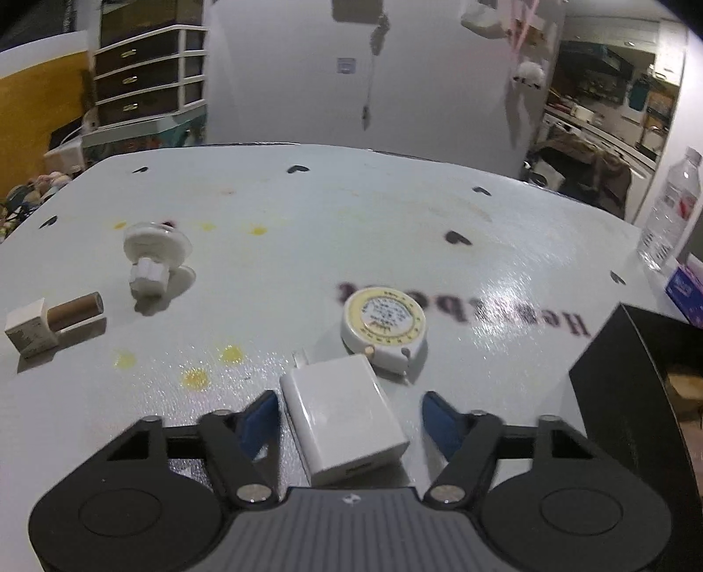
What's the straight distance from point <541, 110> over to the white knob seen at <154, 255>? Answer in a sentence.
It's about 121.2cm.
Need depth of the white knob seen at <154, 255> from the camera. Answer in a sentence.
The depth is 19.7cm.
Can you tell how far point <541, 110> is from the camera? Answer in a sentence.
It's about 81.3cm away.
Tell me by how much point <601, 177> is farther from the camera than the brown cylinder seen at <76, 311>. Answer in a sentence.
The gap is 68.1cm.
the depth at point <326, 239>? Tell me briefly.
Close to 28.2cm.
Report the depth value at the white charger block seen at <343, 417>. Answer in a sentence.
The depth is 13.0cm.
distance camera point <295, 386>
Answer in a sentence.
That's 13.7cm.
